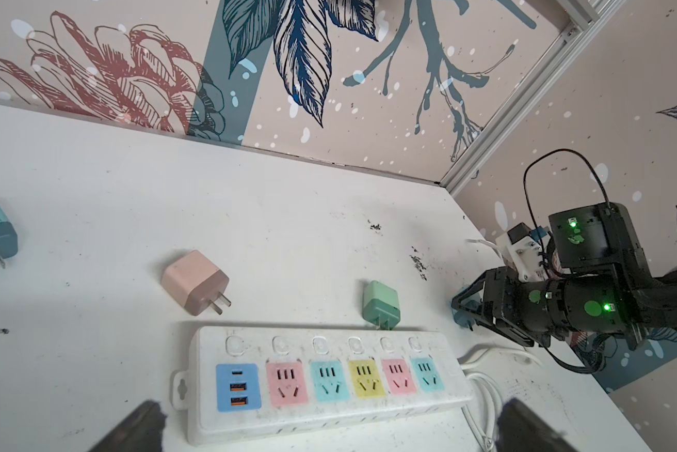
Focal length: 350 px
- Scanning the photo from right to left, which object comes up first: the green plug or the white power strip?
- the green plug
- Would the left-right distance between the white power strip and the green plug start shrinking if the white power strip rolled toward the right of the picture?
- yes
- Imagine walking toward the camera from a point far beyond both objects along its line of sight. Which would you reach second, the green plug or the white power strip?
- the white power strip
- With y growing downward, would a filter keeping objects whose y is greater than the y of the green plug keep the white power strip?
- yes
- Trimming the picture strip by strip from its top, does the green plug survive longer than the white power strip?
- no
